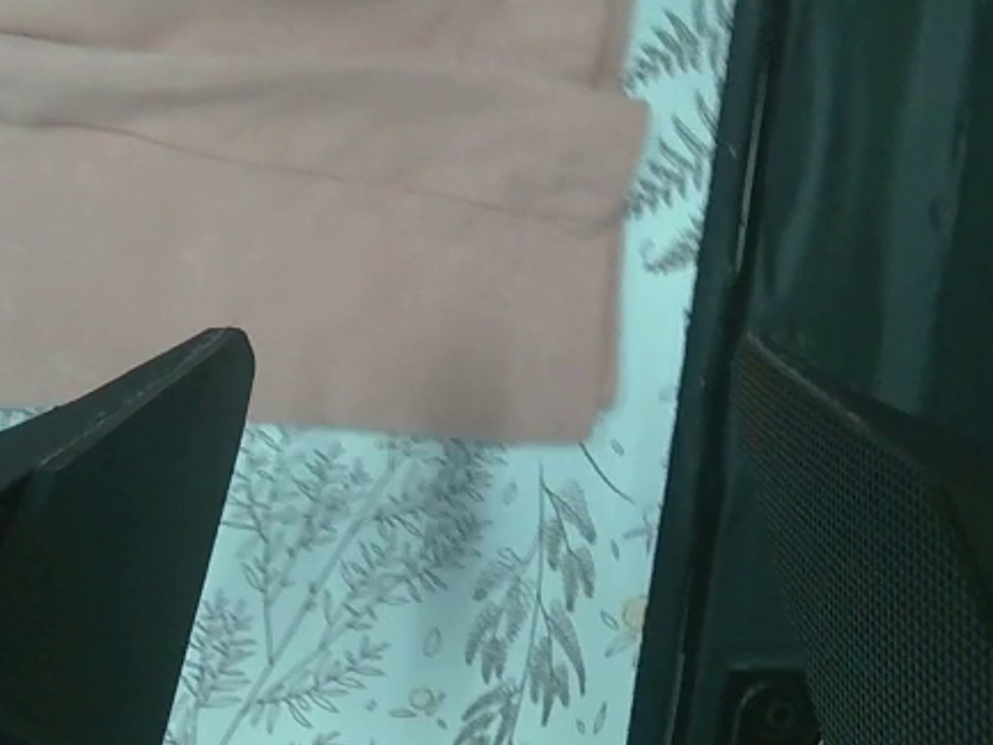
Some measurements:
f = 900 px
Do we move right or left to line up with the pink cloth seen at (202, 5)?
left
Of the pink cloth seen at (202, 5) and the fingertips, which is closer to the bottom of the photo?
the fingertips
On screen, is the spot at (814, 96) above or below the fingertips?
above
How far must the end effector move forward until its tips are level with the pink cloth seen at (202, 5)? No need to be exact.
roughly 114 mm
